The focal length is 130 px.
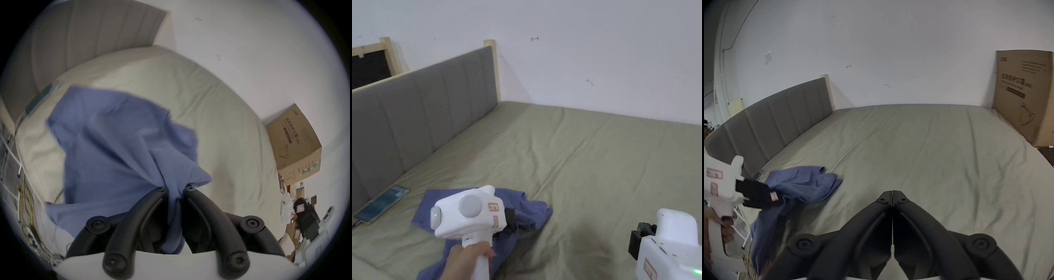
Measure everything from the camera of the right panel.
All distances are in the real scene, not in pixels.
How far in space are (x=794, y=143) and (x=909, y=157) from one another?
2.429ft

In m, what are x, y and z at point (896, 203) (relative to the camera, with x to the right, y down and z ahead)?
(0.012, 0.046, 0.084)

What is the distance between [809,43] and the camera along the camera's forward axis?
0.943 metres

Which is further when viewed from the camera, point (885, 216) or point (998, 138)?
point (998, 138)

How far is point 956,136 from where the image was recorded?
1.653ft

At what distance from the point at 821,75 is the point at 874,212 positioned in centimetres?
138.2

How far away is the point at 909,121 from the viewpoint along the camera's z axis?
0.706 m

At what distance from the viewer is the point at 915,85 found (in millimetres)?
923

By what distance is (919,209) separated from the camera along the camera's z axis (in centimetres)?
7.3

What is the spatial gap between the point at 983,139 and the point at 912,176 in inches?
15.60

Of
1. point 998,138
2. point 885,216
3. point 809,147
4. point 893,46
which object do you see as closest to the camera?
point 885,216

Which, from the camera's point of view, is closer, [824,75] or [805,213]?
[805,213]

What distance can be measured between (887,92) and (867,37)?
1.672 ft

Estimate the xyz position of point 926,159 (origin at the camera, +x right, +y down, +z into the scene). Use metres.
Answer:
(0.166, 0.069, 0.423)

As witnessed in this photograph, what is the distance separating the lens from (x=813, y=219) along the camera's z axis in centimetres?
28.6

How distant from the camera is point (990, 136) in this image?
44.8 cm

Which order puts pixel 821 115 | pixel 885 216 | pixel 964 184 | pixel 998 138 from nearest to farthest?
pixel 885 216 → pixel 964 184 → pixel 998 138 → pixel 821 115

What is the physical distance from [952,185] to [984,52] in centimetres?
102.9

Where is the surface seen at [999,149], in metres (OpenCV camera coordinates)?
(0.503, 0.039, 0.368)

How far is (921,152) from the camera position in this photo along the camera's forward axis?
1.514 feet

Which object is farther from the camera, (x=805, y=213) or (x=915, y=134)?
(x=915, y=134)

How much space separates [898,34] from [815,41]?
822mm

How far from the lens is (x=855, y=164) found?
46.5 cm
